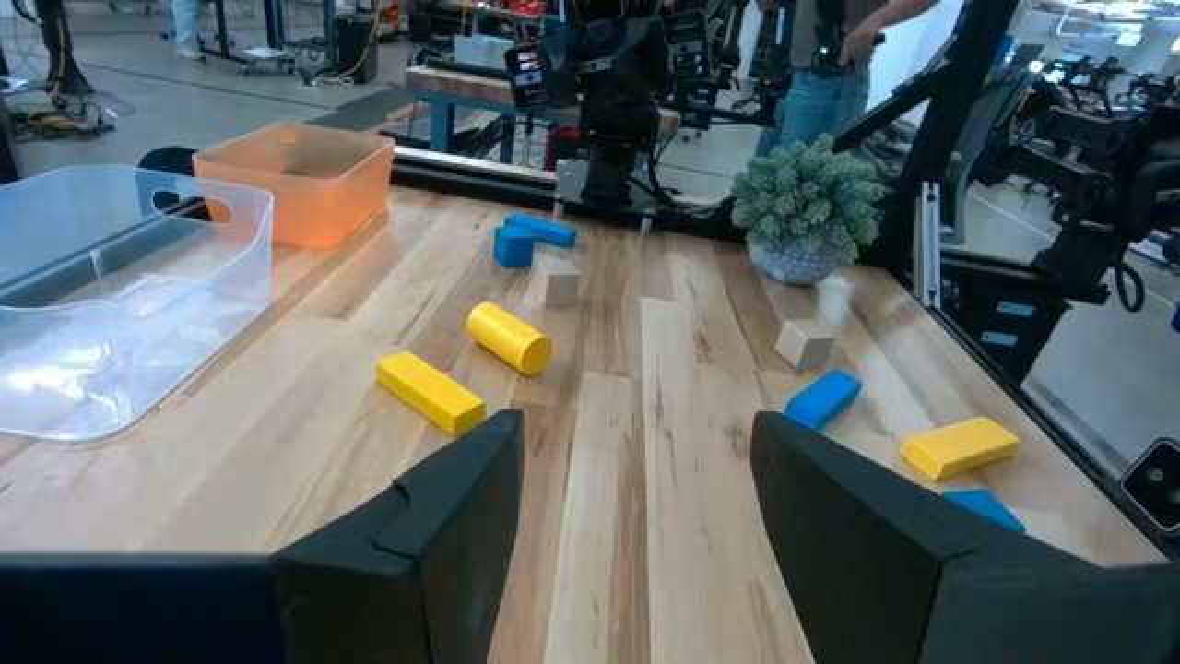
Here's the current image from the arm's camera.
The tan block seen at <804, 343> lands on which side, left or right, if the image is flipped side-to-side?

Left.

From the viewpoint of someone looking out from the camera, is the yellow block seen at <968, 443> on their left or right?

Right.

